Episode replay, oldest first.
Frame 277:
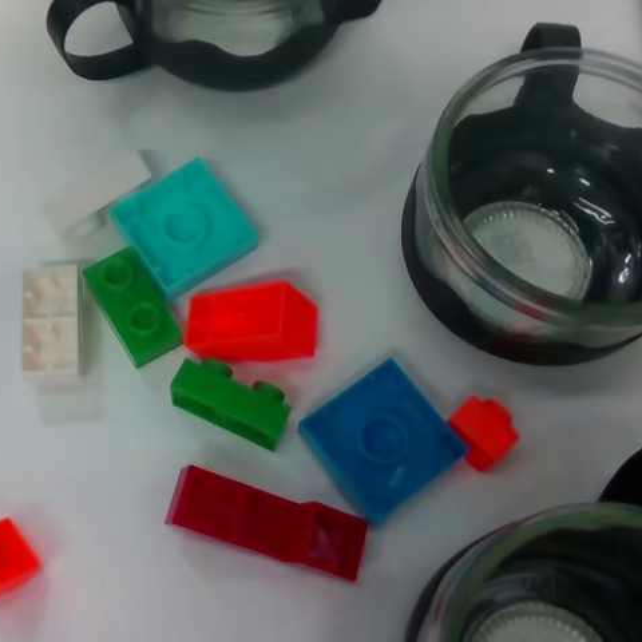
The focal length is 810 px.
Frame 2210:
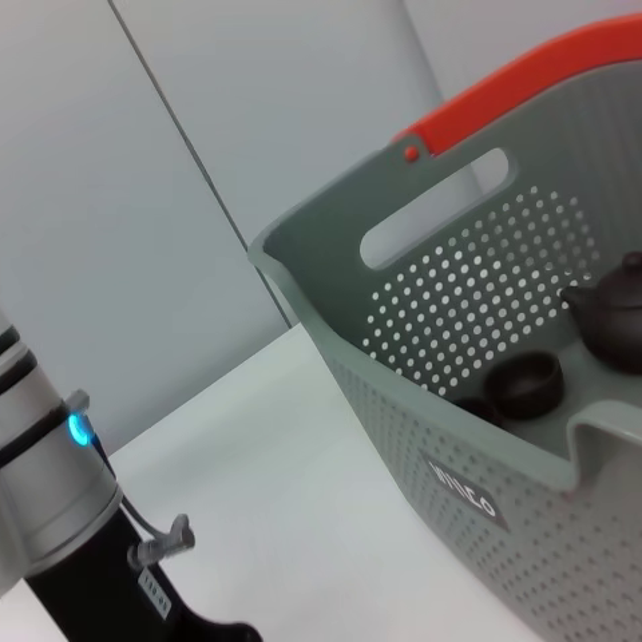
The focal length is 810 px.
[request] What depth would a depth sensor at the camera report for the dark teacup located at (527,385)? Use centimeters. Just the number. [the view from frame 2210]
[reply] 51
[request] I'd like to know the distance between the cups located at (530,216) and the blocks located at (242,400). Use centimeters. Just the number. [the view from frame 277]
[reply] 10
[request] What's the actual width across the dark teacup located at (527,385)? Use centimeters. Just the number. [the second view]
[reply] 5
